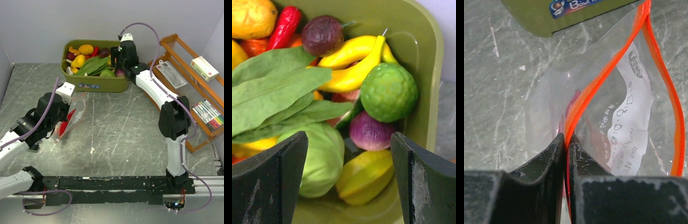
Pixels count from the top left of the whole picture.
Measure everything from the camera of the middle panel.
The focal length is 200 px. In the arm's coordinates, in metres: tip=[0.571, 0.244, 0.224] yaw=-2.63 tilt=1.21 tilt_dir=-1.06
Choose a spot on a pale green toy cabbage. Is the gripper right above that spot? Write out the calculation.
Pale green toy cabbage: at (322, 156)
Spot straight below the gripper: (354, 158)
Error right in the image: about -0.036 m
Error up in the image: about -0.003 m
Image right, in the arm's axes = (cos(yaw), sin(yaw)) = (cos(-2.63), sin(-2.63)) = (-0.872, -0.490)
Image up, in the arm's axes = (-sin(yaw), cos(yaw)) = (0.490, -0.872)
Move = error right * image right + error up * image up = -0.036 * (-0.872, -0.490) + (-0.003) * (0.490, -0.872) = (0.030, 0.020) m
Goal = tip + move = (0.571, 0.244) + (0.030, 0.020) = (0.601, 0.264) m
Length of the move = sqrt(0.030^2 + 0.020^2) = 0.036 m
Lined up (within 0.02 m)? 0.036 >= 0.02, so no
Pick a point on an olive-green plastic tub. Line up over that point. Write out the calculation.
Olive-green plastic tub: at (430, 84)
Spot straight below the gripper: (354, 158)
Error right in the image: about 0.082 m
Error up in the image: about 0.064 m
Image right, in the arm's axes = (cos(yaw), sin(yaw)) = (cos(-2.63), sin(-2.63)) = (-0.872, -0.490)
Image up, in the arm's axes = (-sin(yaw), cos(yaw)) = (0.490, -0.872)
Move = error right * image right + error up * image up = 0.082 * (-0.872, -0.490) + 0.064 * (0.490, -0.872) = (-0.040, -0.096) m
Goal = tip + move = (0.571, 0.244) + (-0.040, -0.096) = (0.531, 0.148) m
Length of the move = sqrt((-0.040)^2 + (-0.096)^2) = 0.104 m
Already lined up (within 0.02 m)? 0.104 >= 0.02, so no
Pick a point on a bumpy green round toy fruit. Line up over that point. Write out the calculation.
Bumpy green round toy fruit: at (388, 92)
Spot straight below the gripper: (354, 158)
Error right in the image: about 0.041 m
Error up in the image: about 0.065 m
Image right, in the arm's axes = (cos(yaw), sin(yaw)) = (cos(-2.63), sin(-2.63)) = (-0.872, -0.490)
Image up, in the arm's axes = (-sin(yaw), cos(yaw)) = (0.490, -0.872)
Move = error right * image right + error up * image up = 0.041 * (-0.872, -0.490) + 0.065 * (0.490, -0.872) = (-0.004, -0.077) m
Goal = tip + move = (0.571, 0.244) + (-0.004, -0.077) = (0.567, 0.167) m
Length of the move = sqrt((-0.004)^2 + (-0.077)^2) = 0.077 m
Already lined up (within 0.02 m)? 0.077 >= 0.02, so no
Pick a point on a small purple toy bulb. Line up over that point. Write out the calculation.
Small purple toy bulb: at (370, 132)
Spot straight below the gripper: (354, 158)
Error right in the image: about 0.022 m
Error up in the image: about 0.031 m
Image right, in the arm's axes = (cos(yaw), sin(yaw)) = (cos(-2.63), sin(-2.63)) = (-0.872, -0.490)
Image up, in the arm's axes = (-sin(yaw), cos(yaw)) = (0.490, -0.872)
Move = error right * image right + error up * image up = 0.022 * (-0.872, -0.490) + 0.031 * (0.490, -0.872) = (-0.004, -0.038) m
Goal = tip + move = (0.571, 0.244) + (-0.004, -0.038) = (0.567, 0.206) m
Length of the move = sqrt((-0.004)^2 + (-0.038)^2) = 0.038 m
Already lined up (within 0.02 m)? 0.038 >= 0.02, so no
